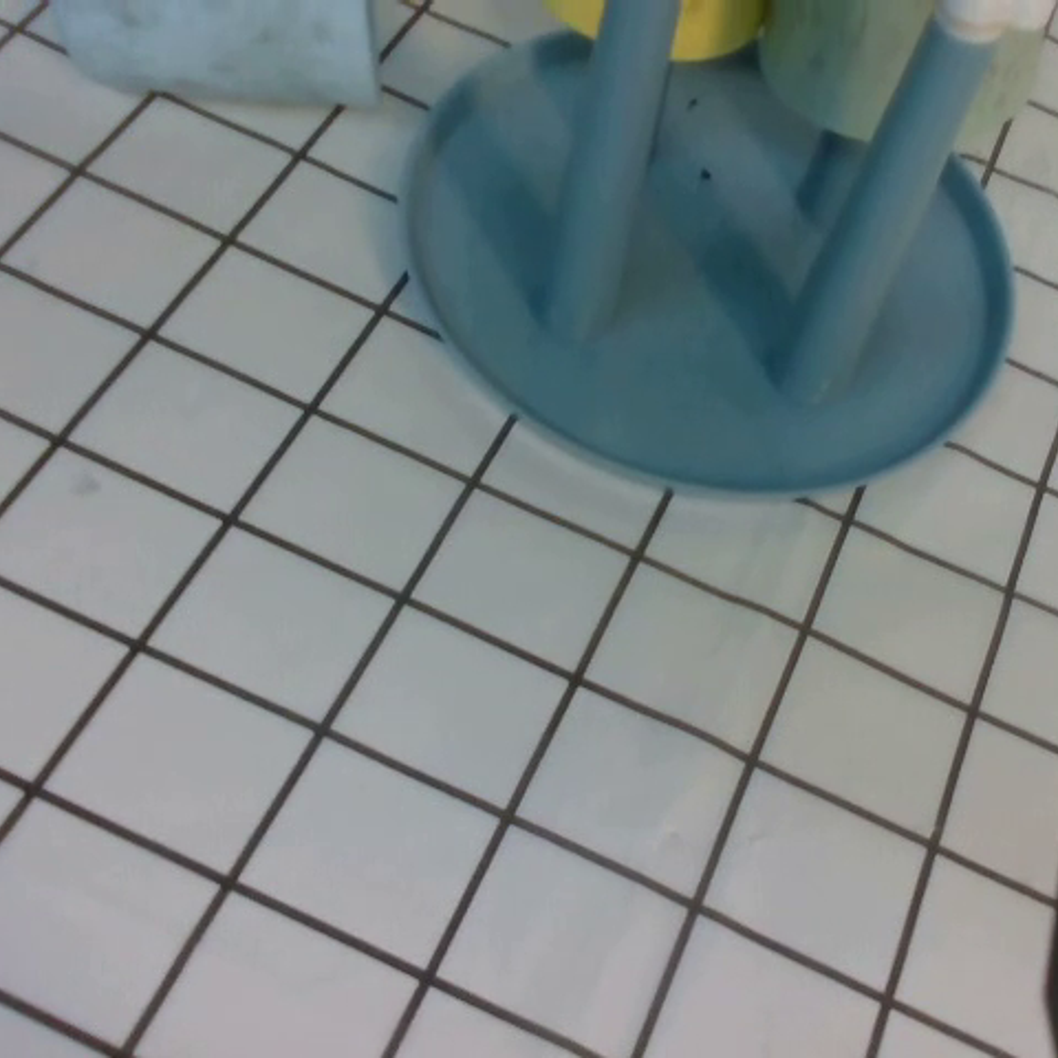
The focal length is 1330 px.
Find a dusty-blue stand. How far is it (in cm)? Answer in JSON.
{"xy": [735, 298], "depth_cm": 40.5}
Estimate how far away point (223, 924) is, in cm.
29.2
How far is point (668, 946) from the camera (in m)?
0.307
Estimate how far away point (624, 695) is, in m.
0.335
